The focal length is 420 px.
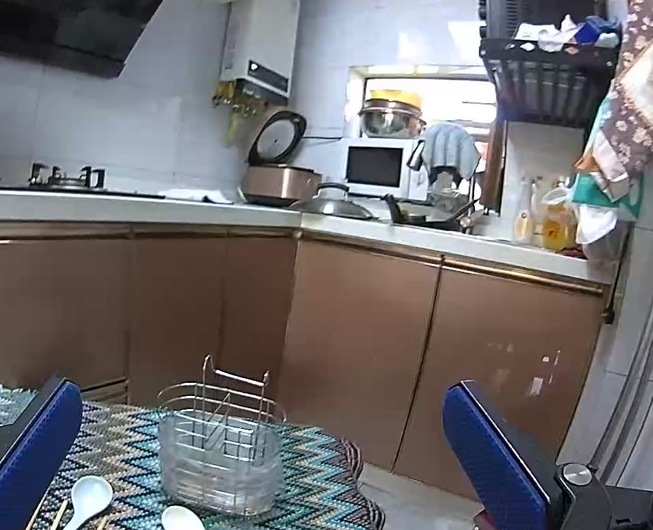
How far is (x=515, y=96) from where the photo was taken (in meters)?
1.221

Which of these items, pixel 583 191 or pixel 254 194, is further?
pixel 254 194

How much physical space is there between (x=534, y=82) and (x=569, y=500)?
127.4 cm

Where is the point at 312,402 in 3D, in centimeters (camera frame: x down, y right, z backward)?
(43.2, -3.8, -129.0)

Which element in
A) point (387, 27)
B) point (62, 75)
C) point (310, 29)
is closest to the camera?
point (62, 75)

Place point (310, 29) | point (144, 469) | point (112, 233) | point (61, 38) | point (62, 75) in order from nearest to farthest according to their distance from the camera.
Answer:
point (144, 469) → point (112, 233) → point (61, 38) → point (62, 75) → point (310, 29)

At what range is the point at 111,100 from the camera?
1197mm

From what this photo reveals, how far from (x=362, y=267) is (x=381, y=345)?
0.225 m

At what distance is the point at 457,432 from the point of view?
11.2cm

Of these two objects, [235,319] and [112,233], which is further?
[235,319]

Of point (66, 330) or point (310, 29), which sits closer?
point (66, 330)

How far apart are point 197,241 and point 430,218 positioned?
37.96 inches

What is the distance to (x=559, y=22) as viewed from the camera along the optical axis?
93.4cm

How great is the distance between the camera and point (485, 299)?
1.031m

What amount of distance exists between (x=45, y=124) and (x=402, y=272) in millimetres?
1128

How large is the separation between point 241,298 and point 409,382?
0.516 m

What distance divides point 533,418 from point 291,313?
78.6 cm

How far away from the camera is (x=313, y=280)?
50.01 inches

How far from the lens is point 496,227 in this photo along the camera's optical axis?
151.7 cm

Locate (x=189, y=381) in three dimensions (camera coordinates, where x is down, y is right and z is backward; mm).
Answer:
(289, -331, -981)

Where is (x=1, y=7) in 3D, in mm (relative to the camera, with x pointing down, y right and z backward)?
(-655, -777, -673)

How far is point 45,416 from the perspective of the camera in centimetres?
8.5

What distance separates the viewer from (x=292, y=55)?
1755mm
